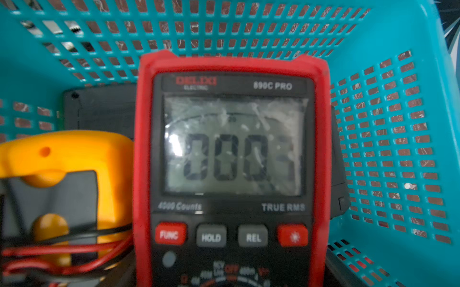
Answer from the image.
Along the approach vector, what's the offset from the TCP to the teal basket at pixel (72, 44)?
6.4 centimeters
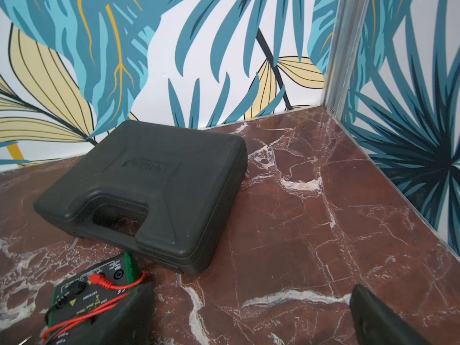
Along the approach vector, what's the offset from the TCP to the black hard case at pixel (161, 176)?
17.4 centimeters
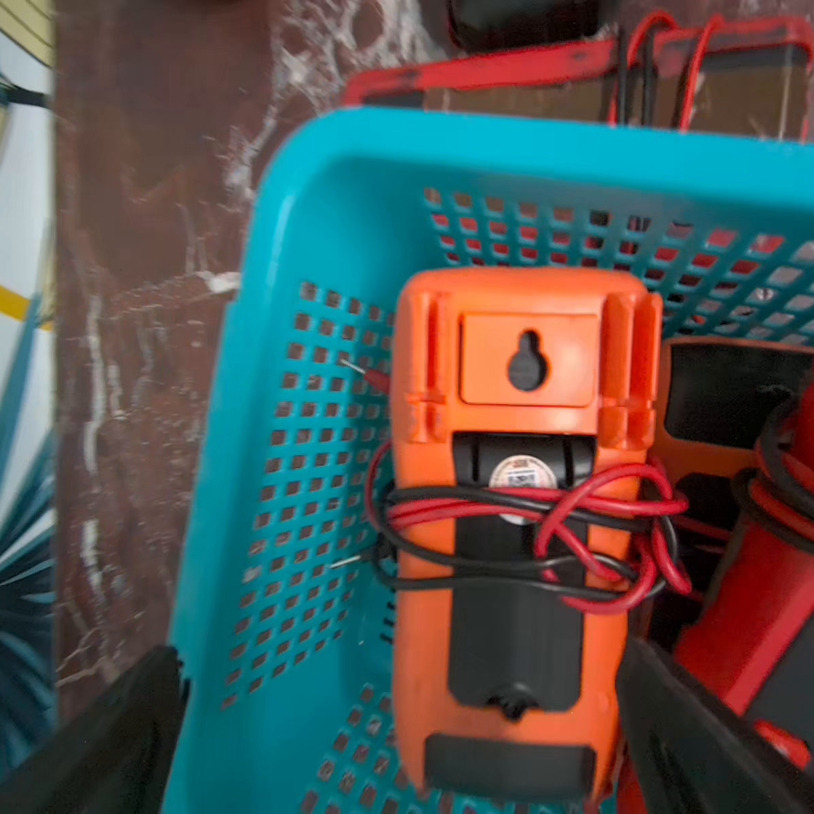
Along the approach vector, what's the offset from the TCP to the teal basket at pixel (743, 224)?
6.0 centimeters
